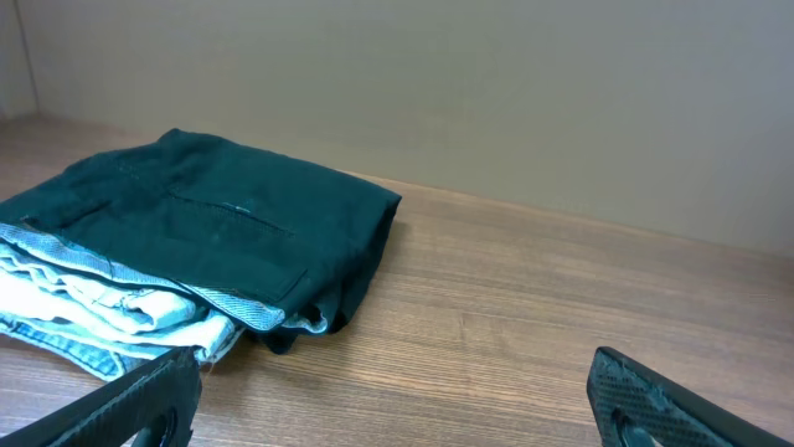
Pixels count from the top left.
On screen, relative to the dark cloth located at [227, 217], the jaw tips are lower.
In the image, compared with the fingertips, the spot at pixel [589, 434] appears lower.
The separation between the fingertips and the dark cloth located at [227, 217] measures 27 centimeters.
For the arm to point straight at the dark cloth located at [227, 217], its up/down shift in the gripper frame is 7 centimeters down.
